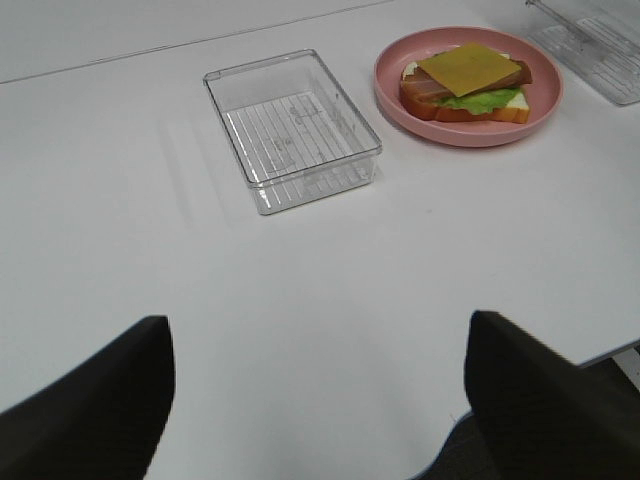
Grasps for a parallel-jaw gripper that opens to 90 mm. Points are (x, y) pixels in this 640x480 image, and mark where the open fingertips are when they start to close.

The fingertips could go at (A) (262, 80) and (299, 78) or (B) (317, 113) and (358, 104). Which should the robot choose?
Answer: B

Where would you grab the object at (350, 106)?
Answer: [[322, 122], [360, 105]]

